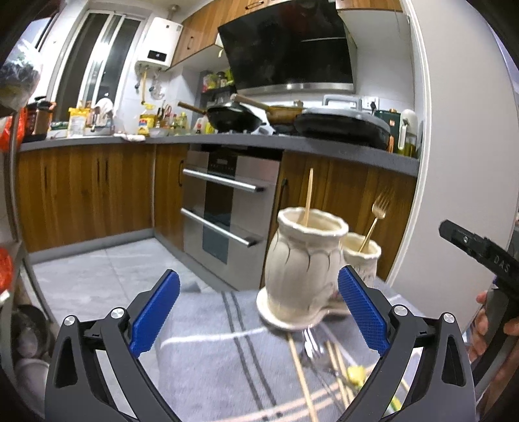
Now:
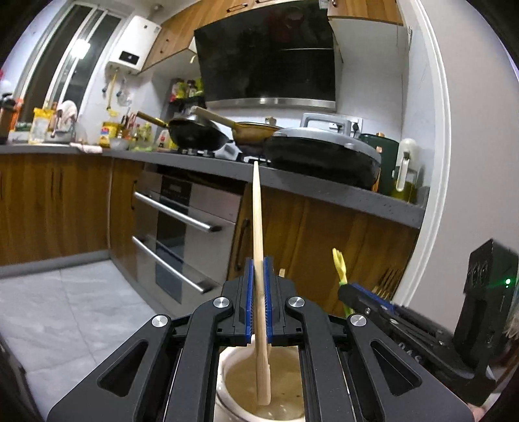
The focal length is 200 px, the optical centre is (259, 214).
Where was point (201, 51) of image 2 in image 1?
[226, 46]
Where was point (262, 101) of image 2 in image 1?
[288, 86]
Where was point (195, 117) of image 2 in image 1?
[231, 103]
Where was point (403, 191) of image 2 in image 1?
[403, 148]
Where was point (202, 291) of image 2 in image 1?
[248, 244]
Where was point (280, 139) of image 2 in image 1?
[305, 115]
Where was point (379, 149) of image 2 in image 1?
[391, 122]
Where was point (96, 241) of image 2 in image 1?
[140, 221]
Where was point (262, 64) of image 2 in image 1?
[285, 54]
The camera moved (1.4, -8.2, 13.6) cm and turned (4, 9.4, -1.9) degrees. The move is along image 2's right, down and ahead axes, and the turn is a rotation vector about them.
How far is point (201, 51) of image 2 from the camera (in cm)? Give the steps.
Same point in image 1: (226, 46)
Lens distortion: too large to triangulate
Depth by eye ≈ 94.7 cm
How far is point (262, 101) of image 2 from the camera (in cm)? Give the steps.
Same point in image 1: (288, 86)
Lens distortion: too large to triangulate
Depth by eye ≈ 103.2 cm
